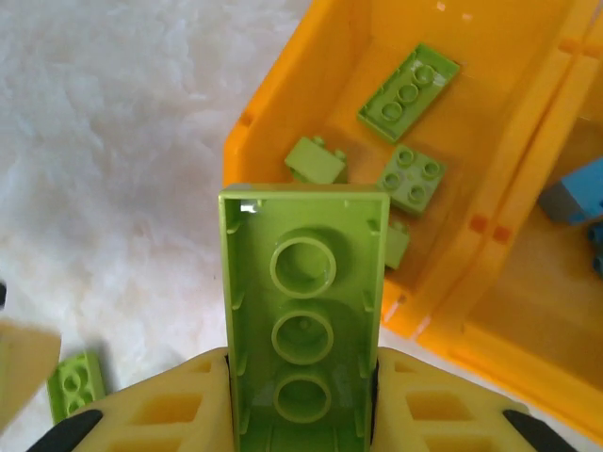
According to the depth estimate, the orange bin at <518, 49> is 8 inches from the camera.
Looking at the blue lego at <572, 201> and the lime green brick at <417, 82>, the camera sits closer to the blue lego.
